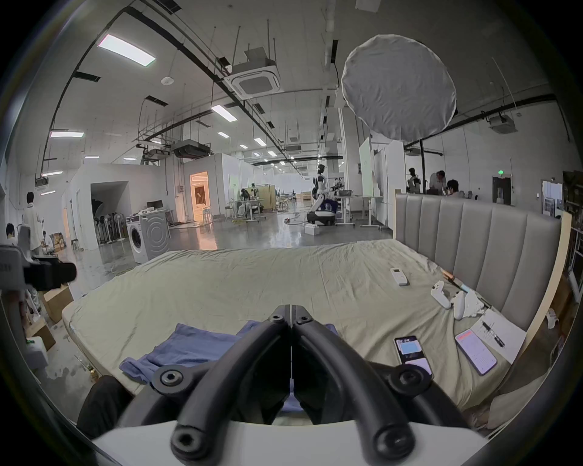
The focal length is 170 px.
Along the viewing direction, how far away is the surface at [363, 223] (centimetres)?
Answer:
The depth of the surface at [363, 223] is 419.3 cm.
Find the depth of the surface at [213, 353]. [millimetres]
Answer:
From the viewpoint of this photo, the surface at [213, 353] is 352 mm away.
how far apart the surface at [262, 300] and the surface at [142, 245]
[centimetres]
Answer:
Taking depth into account, the surface at [262, 300] and the surface at [142, 245] are 268.7 cm apart.
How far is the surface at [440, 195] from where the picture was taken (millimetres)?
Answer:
The surface at [440, 195] appears at a camera distance of 2946 mm.
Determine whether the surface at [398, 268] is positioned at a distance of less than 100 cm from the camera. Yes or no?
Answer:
yes
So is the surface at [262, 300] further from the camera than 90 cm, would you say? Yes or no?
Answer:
no
